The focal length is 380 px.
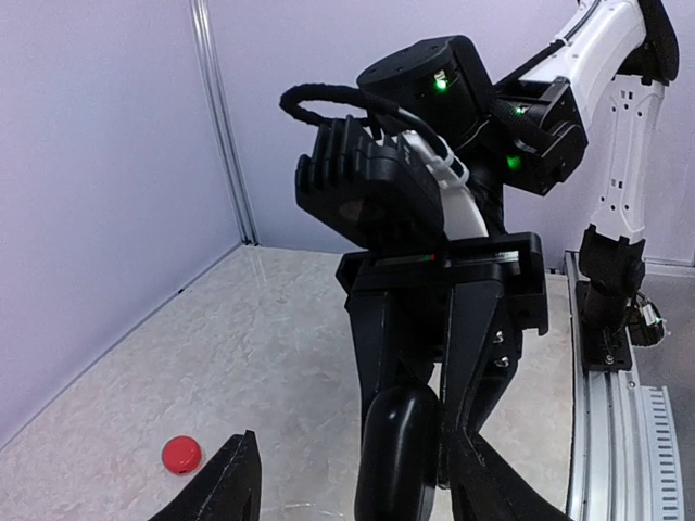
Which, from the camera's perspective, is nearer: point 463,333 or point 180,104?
point 463,333

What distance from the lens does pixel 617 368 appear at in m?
0.382

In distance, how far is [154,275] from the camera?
0.712 meters

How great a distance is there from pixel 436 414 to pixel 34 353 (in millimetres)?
655

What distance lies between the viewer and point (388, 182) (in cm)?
10.6

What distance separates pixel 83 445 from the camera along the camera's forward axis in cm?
39.2

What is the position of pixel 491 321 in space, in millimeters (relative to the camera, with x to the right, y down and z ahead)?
(54, 23, 136)

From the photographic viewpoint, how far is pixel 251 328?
0.595 meters

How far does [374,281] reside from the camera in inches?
6.81

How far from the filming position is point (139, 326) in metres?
0.664

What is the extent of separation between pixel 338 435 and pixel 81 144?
0.612 metres

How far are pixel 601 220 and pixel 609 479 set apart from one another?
0.287 metres

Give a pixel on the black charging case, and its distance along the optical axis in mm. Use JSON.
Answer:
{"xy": [396, 461], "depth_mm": 117}

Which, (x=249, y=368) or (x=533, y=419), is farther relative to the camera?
(x=249, y=368)

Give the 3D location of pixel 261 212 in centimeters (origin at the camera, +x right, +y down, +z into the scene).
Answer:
(-21.5, -12.1, 92.4)

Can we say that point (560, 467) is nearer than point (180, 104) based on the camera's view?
Yes

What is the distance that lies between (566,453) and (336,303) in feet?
1.364

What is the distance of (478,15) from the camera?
0.525 m
